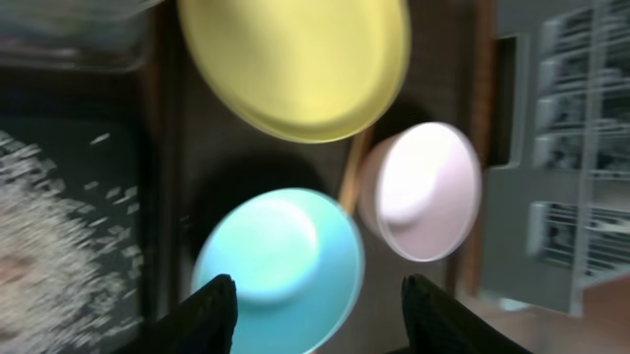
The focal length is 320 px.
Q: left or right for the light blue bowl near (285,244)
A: Left.
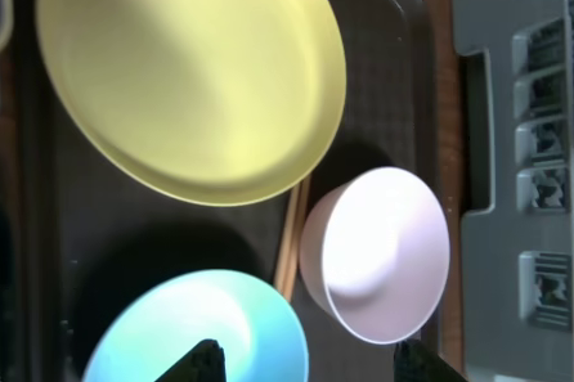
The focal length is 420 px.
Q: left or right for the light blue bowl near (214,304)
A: Left.
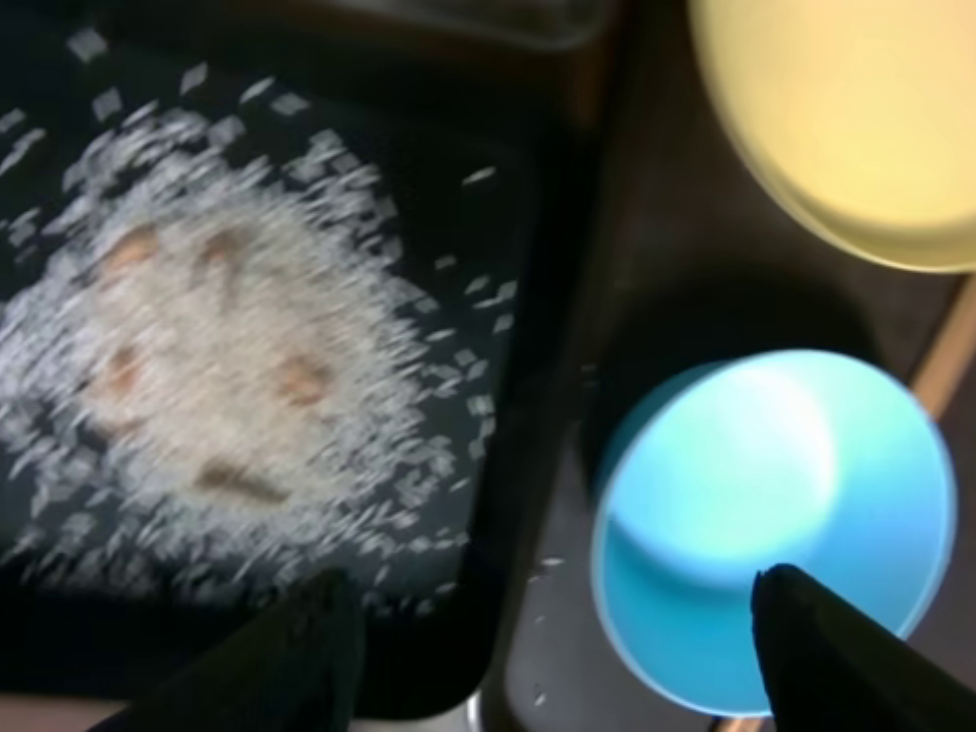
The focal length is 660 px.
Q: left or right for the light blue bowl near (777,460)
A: Right.
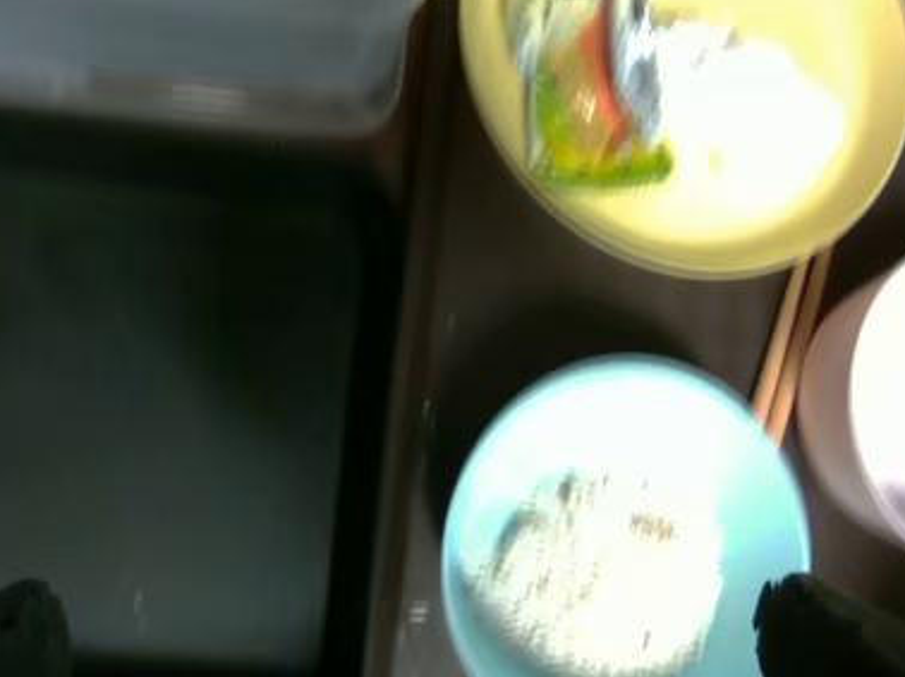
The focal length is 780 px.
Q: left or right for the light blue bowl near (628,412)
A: Right.
